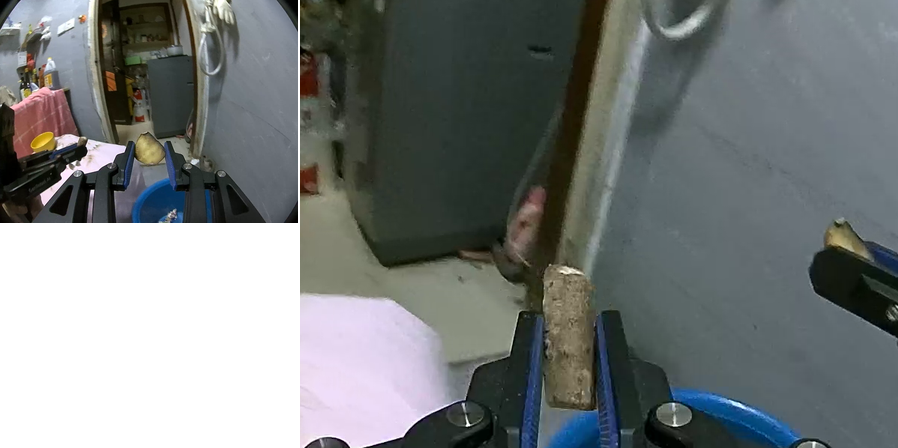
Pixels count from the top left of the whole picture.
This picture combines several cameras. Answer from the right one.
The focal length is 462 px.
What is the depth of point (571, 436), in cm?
36.3
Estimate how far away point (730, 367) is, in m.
0.772
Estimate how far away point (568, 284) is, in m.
0.125
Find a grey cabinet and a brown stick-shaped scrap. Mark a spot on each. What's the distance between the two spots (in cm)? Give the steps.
Grey cabinet: at (464, 94), depth ~ 105.4 cm
Brown stick-shaped scrap: at (566, 337), depth ~ 12.1 cm
Gap in the image plane ~ 38.6 cm
Depth gap = 105.4 - 12.1 = 93.3 cm
Distance = sqrt(gap in the image plane**2 + depth gap**2) = sqrt(38.6**2 + 93.3**2) = 101.0 cm
